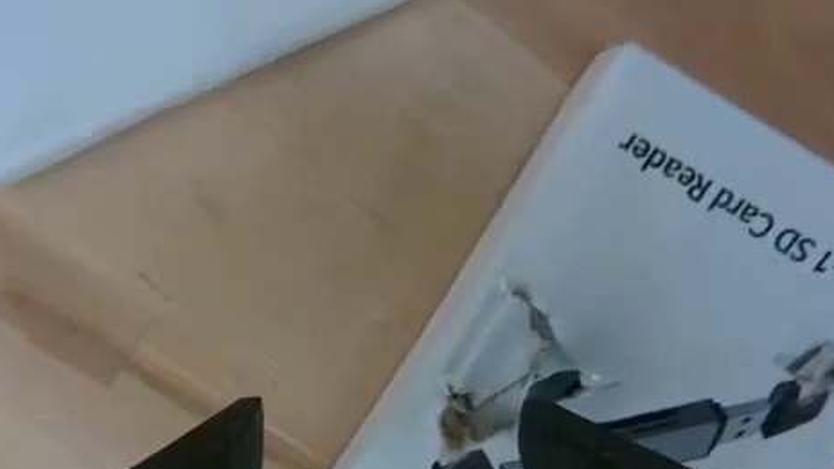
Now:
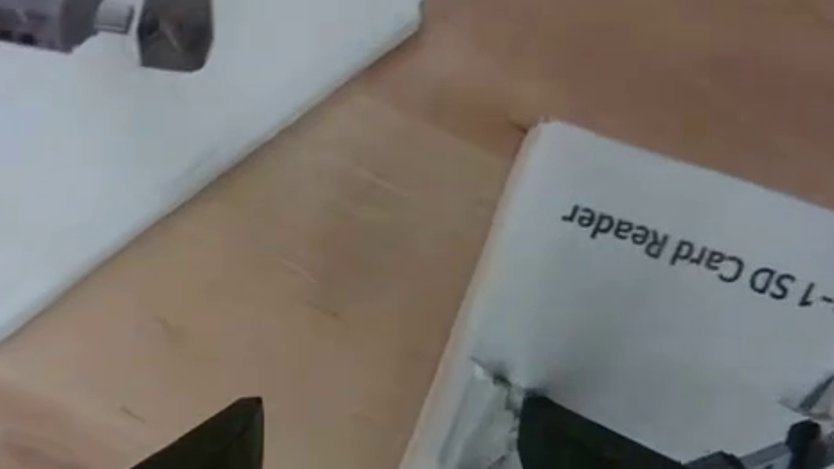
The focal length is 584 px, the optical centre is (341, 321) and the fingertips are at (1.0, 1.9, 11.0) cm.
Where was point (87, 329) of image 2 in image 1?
[117, 184]
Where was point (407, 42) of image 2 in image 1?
out of view
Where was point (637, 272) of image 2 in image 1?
[674, 213]
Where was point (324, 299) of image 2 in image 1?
[365, 195]
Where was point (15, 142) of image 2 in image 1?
out of view
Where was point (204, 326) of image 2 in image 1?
[239, 203]
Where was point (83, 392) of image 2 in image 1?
[100, 249]
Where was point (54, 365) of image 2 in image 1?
[76, 215]
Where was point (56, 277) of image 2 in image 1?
[100, 122]
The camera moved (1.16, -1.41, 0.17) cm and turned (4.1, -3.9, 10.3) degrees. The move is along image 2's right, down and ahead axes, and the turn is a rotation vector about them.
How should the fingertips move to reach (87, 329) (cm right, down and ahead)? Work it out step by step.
Match in image 1: (117, 184)
Lens distortion: small
With the camera's turn undone = (117, 184) rotated by (-4.1, 3.9, -10.3) degrees = (147, 267)
Parallax in y = 267 - 329 = -62 px
Pixels from centre = 267 - 321 = -54 px
Depth = (focal length × move down - pixels from centre × move ahead) / parallax = (584 × (-1.41) - (-54) × 0.17) / (-62) = (-823.44 - (-9.18)) / (-62) = -814.26 / (-62) = 13.1 cm
Right of the camera = (x - centre x) × depth / focal length = (87 - 341) × 13.1 / 584 = -5.7 cm
Down from the camera = (y - centre y) × depth / focal length = (329 - 321) × 13.1 / 584 = 0.2 cm
From the fingertips = (right, down, depth) - fingertips = (-5.7, 0.2, 13.1) - (1.0, 1.9, 11.0) = (-6.7, -1.7, 2.1) cm
Would closing now pinch that exact spot? no
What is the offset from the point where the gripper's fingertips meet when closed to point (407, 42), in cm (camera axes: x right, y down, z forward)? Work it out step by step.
Match in image 1: out of view, so can't triangulate
Estimated depth ≈ 10.4 cm
Right of the camera = (x - centre x) × depth / focal length = (407 - 341) × 10.4 / 584 = 1.2 cm
Down from the camera = (y - centre y) × depth / focal length = (42 - 321) × 10.4 / 584 = -5.0 cm
From the fingertips = (right, down, depth) - fingertips = (1.2, -5.0, 10.4) - (1.0, 1.9, 11.0) = (0.2, -6.9, -0.6) cm
Would closing now pinch that exact spot? no
